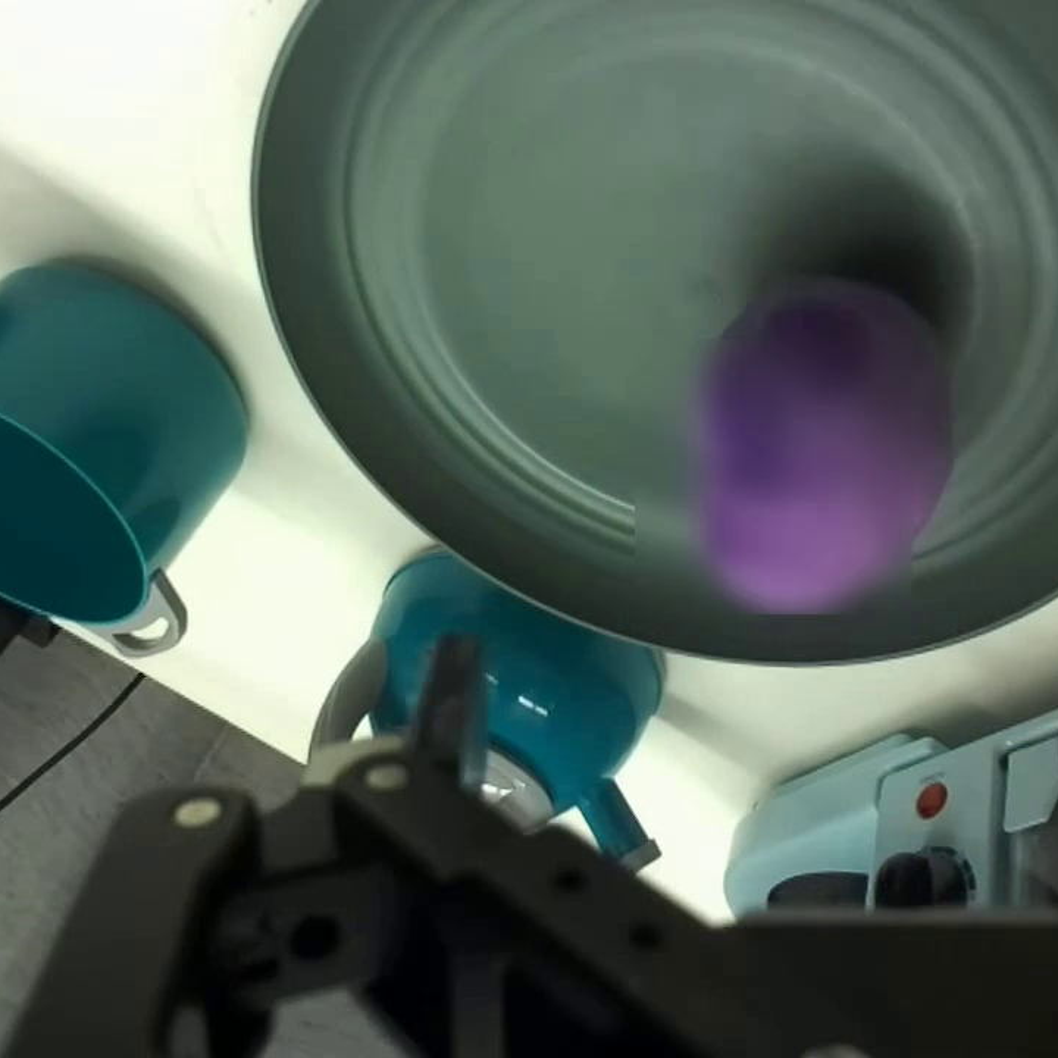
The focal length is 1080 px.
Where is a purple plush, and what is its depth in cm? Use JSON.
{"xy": [823, 416], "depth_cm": 24.7}
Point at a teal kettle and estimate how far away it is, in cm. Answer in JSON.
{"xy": [575, 681], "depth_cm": 41.8}
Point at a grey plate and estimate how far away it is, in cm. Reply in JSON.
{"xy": [562, 166], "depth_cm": 29.8}
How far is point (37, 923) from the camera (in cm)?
92.2
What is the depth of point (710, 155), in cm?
28.3
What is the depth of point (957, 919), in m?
0.097
